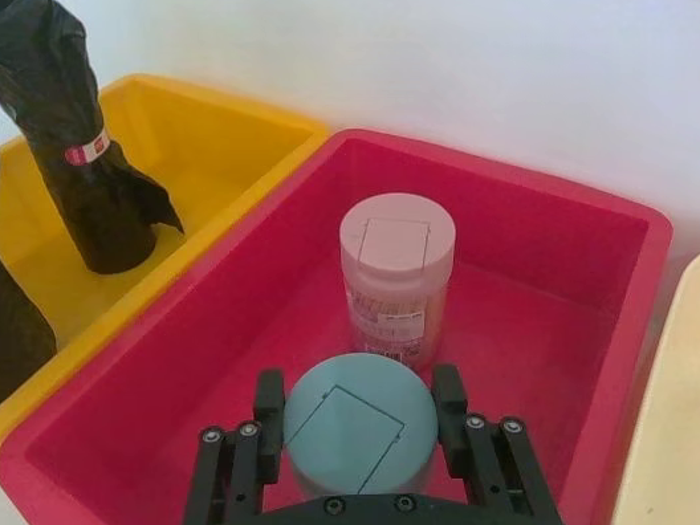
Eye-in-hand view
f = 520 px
Estimate the camera's range to the spot at pixel <141, 187>. Approx. 308 millimeters.
Any idea how far the spot at pixel <439, 211> is from the spot at pixel <692, 183>? Approx. 121 millimeters.
Which of the spot at pixel <73, 432> and the spot at pixel <416, 35> is the camera farther from? The spot at pixel <416, 35>.
Figure out whether the spot at pixel <692, 183> or the spot at pixel <533, 322> is nearer the camera. The spot at pixel <692, 183>.
Camera distance of the spot at pixel <211, 104>? Approx. 344 millimeters.
What depth does the camera see the spot at pixel <439, 211> at? Approx. 233 millimeters.
